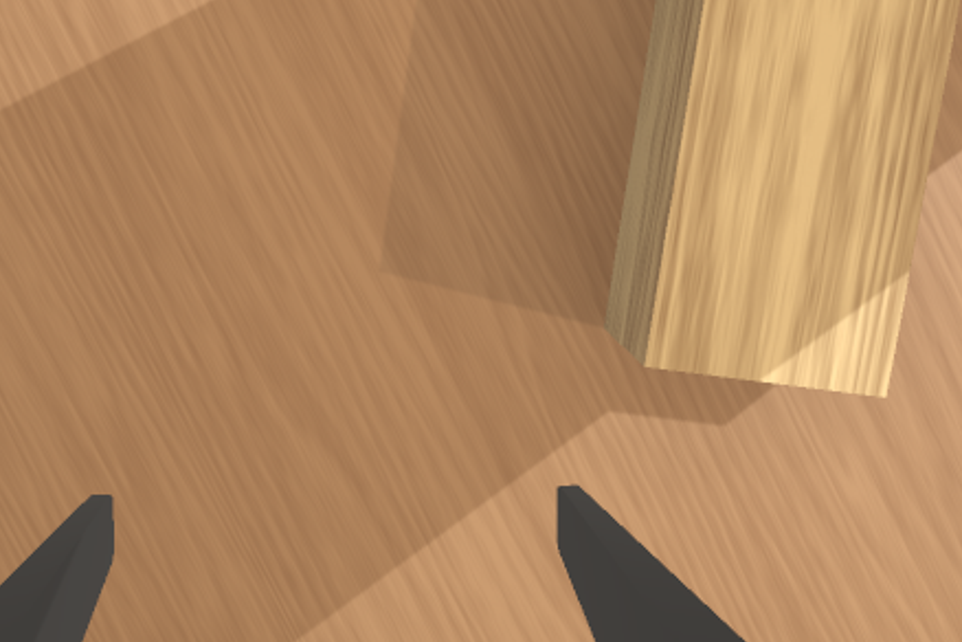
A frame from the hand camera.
How far forward along the gripper's axis does the surface at (530,601) sit relative to the gripper's fingertips?
Answer:
Around 7.9 centimeters to go.
Determine the displacement, expressed in the gripper frame, that brings the fingertips to the block.
Answer:
I'd say 8.6 centimeters right, 6.5 centimeters up and 4.8 centimeters forward.
Would the hand remain short of the surface at (837,447) following a 3.9 centimeters forward move along its axis?
Answer:
Yes
